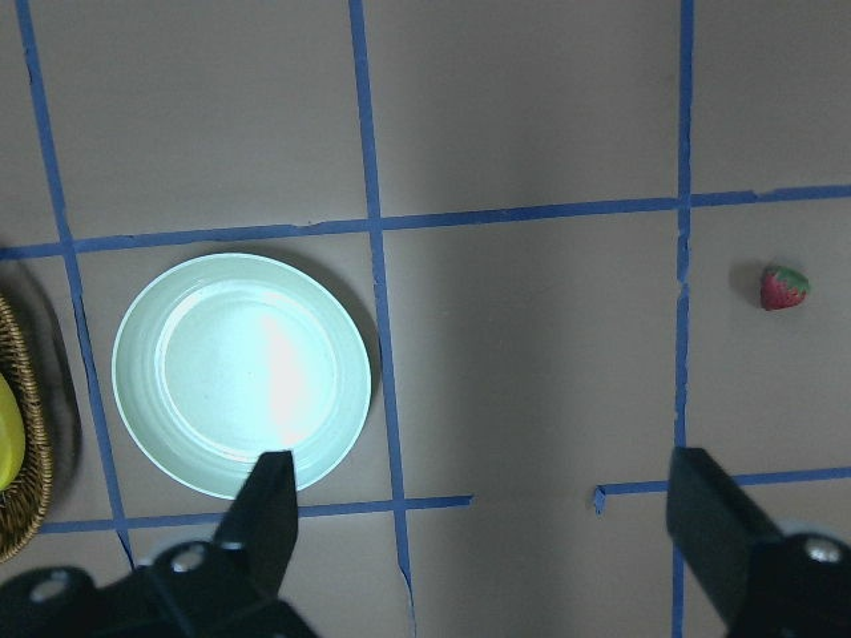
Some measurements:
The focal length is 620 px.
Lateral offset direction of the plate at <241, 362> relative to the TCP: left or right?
left
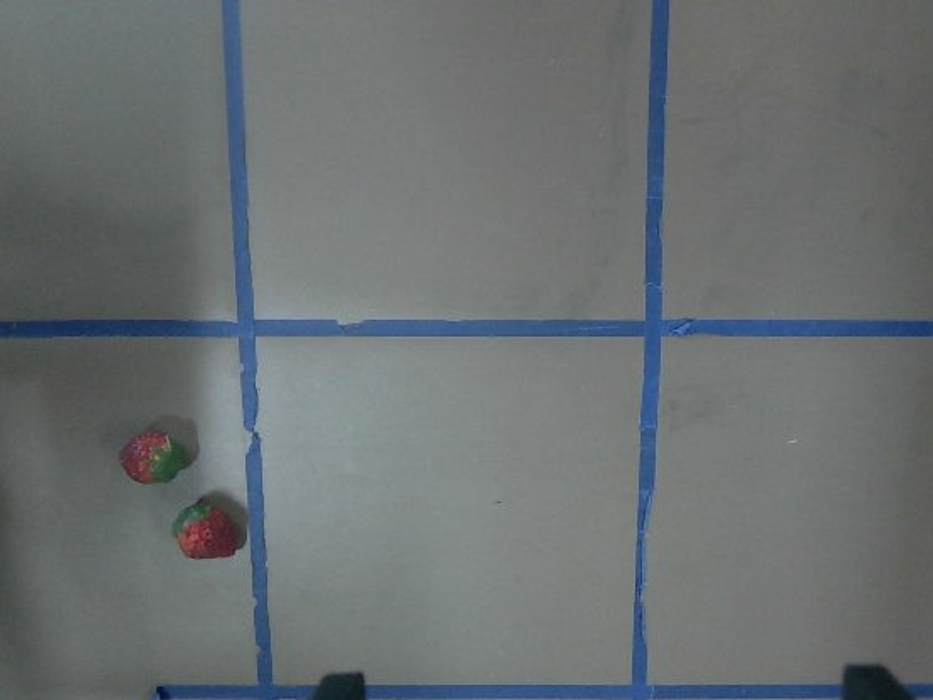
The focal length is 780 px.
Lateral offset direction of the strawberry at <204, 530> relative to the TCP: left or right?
left
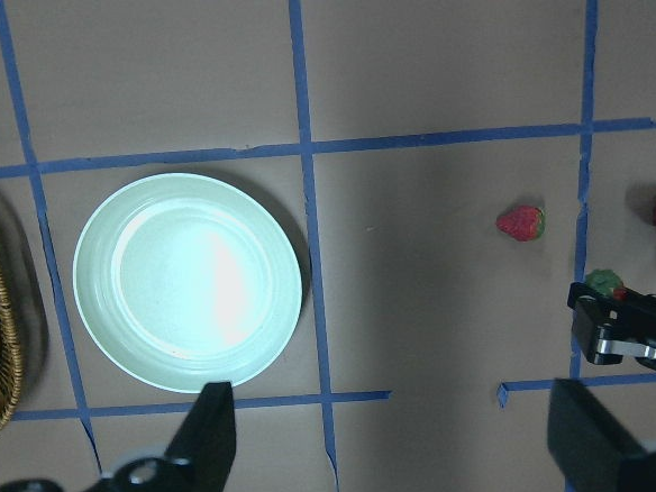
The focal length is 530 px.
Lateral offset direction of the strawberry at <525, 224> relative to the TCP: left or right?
right
